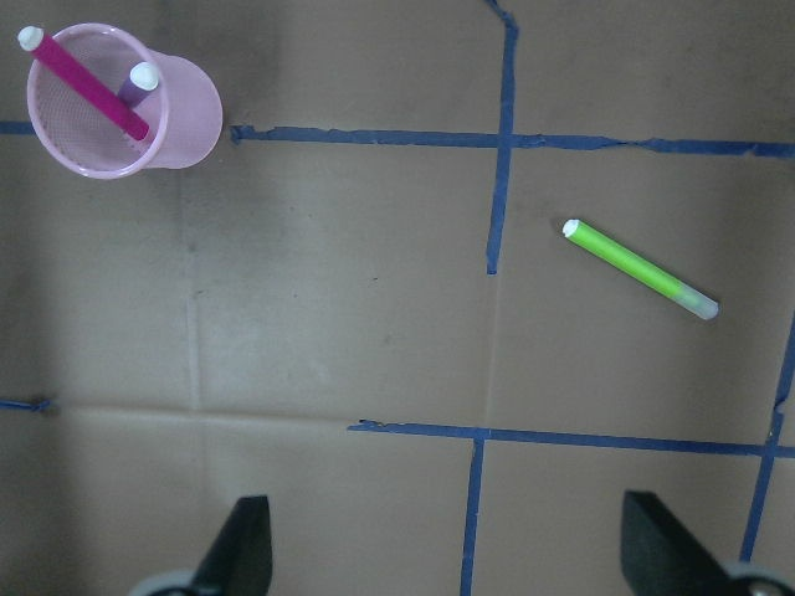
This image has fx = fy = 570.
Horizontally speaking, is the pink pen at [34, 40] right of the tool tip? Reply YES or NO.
NO.

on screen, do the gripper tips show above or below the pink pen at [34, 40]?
Below.

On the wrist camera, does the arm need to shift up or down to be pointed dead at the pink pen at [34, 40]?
up

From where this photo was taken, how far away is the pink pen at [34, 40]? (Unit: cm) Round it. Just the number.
32

